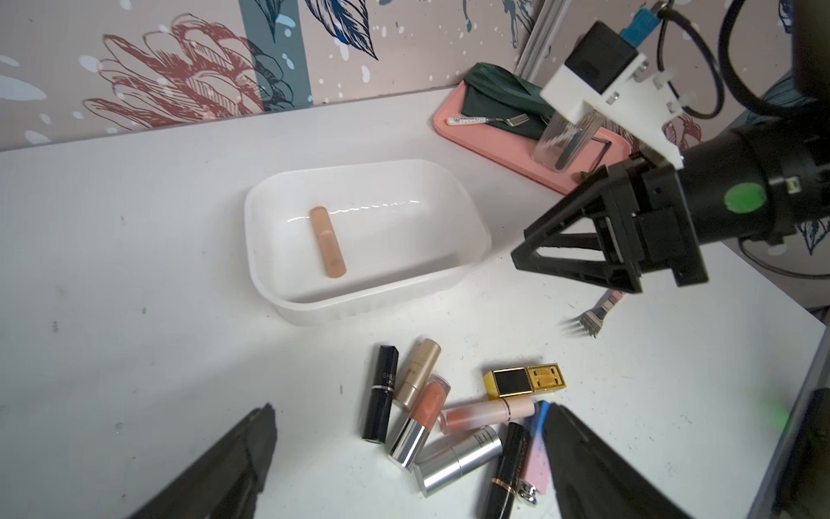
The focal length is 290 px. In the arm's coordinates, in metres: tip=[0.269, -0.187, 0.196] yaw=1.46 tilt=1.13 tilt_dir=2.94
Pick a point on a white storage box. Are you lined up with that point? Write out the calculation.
White storage box: at (410, 229)
Where the gripper would land if lowered straight down: (365, 463)
Gap right in the image ~ 0.037 m
Gap up in the image ~ 0.244 m
Image right, in the arm's axes = (cos(yaw), sin(yaw)) = (cos(1.46), sin(1.46)) = (0.111, 0.994)
Image up, in the arm's axes = (-sin(yaw), cos(yaw)) = (-0.994, 0.111)
Move = gap right * image right + gap up * image up = 0.037 * (0.111, 0.994) + 0.244 * (-0.994, 0.111) = (-0.238, 0.064) m
New position = tip + move = (0.269, -0.187) + (-0.238, 0.064) = (0.031, -0.123) m
Length of the move = sqrt((-0.238)**2 + 0.064**2) = 0.246 m
Lined up (within 0.02 m)? 0.246 >= 0.02, so no
